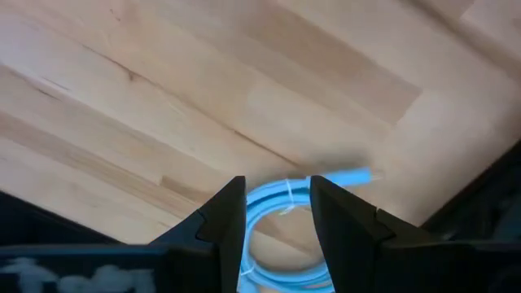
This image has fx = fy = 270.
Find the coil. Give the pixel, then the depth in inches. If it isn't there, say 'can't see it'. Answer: <280, 213>, 10.2 inches
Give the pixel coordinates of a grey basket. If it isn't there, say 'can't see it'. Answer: can't see it
